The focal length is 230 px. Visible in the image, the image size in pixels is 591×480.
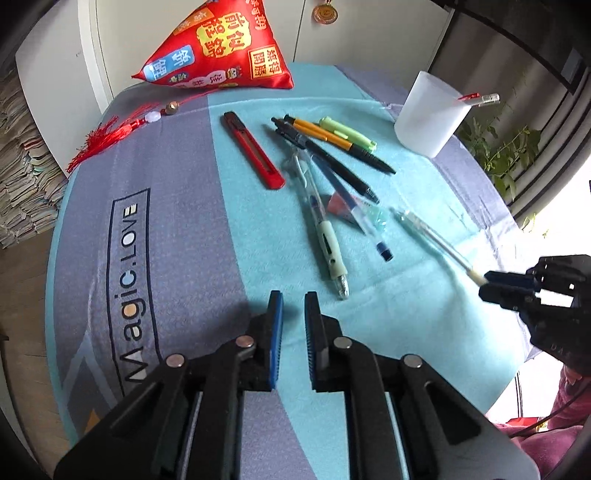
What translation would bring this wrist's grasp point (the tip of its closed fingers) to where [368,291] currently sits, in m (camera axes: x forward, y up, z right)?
(0.015, 0.000, 0.049)

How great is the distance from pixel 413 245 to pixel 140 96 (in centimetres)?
40.6

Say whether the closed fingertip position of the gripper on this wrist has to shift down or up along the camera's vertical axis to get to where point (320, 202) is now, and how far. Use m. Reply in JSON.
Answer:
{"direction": "up", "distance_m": 0.064}

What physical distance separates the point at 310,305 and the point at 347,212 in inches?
3.34

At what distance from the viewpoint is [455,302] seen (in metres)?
0.151

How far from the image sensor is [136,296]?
11.7cm

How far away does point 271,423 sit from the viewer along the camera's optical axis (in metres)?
0.098

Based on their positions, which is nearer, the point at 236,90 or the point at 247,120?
the point at 247,120

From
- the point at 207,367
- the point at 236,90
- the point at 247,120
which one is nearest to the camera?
the point at 207,367

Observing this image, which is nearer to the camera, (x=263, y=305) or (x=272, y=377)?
(x=272, y=377)

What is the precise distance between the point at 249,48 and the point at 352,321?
0.297 meters

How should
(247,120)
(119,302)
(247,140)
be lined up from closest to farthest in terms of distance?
(119,302) → (247,140) → (247,120)

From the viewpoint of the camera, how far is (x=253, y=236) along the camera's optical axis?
0.504 feet

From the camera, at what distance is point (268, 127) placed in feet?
0.702

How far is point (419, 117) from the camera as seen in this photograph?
20.6 centimetres

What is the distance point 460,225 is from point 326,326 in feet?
0.644

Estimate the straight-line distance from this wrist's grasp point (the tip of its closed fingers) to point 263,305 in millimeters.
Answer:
20

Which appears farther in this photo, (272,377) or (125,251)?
(125,251)

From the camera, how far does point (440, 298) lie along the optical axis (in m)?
0.151

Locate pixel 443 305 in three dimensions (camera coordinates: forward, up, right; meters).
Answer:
(0.149, -0.052, 0.117)

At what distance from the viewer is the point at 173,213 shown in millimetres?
151

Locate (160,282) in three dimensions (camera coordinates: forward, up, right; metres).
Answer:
(0.125, -0.027, -0.088)

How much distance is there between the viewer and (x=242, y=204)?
0.539ft

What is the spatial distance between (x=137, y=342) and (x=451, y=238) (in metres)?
0.268

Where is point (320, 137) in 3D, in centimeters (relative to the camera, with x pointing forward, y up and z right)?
(21.5, 10.6, 2.4)

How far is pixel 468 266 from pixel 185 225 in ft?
0.750

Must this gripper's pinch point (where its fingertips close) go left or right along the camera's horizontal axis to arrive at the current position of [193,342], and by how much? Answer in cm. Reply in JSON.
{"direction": "left", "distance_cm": 6.0}
